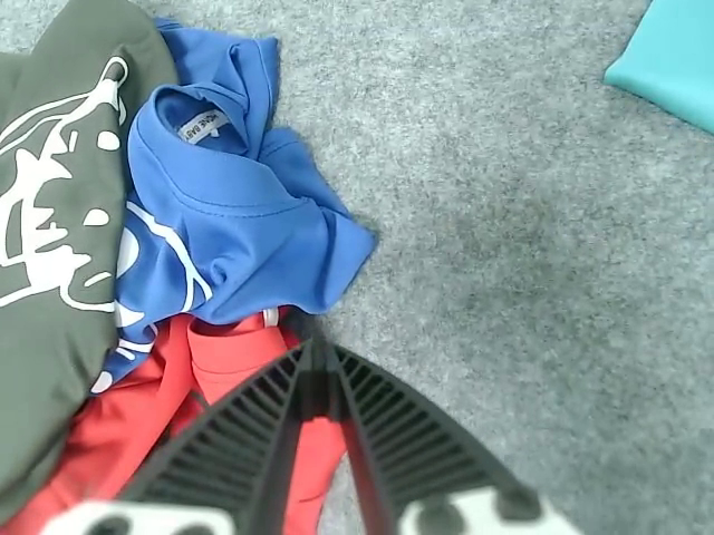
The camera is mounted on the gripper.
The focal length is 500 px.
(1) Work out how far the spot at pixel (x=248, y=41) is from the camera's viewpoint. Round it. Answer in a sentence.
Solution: Its depth is about 27 centimeters.
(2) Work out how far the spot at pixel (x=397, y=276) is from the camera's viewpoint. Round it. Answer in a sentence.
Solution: Its depth is about 24 centimeters.
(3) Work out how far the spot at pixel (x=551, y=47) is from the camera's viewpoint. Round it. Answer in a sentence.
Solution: Its depth is about 25 centimeters.
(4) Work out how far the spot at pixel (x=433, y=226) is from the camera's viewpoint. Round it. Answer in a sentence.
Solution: Its depth is about 25 centimeters.
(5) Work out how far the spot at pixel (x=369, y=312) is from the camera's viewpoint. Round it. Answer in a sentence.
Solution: Its depth is about 24 centimeters.
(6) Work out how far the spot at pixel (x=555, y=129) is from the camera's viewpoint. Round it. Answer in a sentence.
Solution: Its depth is about 24 centimeters.
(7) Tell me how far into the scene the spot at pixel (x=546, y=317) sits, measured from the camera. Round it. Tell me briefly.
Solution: 23 centimeters, roughly.
